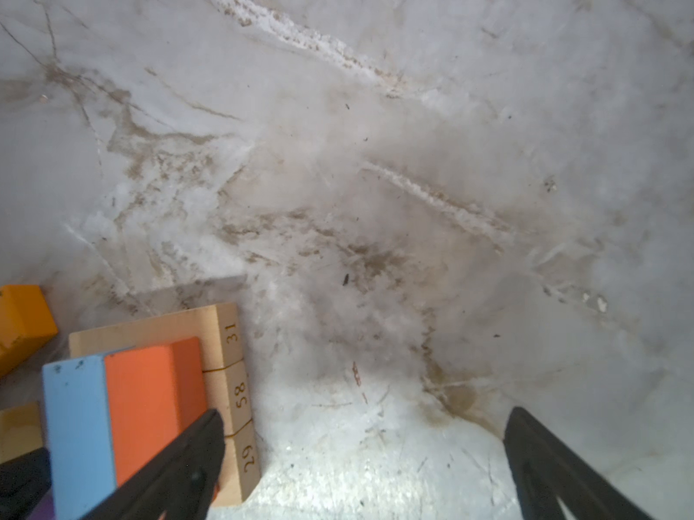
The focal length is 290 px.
Query: If you measured from the camera, how much farther would the point at (x=193, y=41) be than the point at (x=636, y=318)? Give it in mm. Digits only.
Result: 47
Query: Can you tell me which is farther away, the point at (x=574, y=360) or the point at (x=124, y=236)?
Result: point at (x=124, y=236)
Query: The point at (x=124, y=236) and the point at (x=592, y=475): distance? Give it in mm. Digits only.
Result: 198
Query: Give the depth of the point at (x=543, y=74) relative to the camera. Give it in mm. Digits only.
Result: 113
Query: What's the length of the vector from the point at (x=636, y=318) to the point at (x=270, y=395)? Give it in mm. Digits only.
Result: 149
Query: Camera distance of the point at (x=270, y=395)? Give it in mm. Digits only.
Result: 133
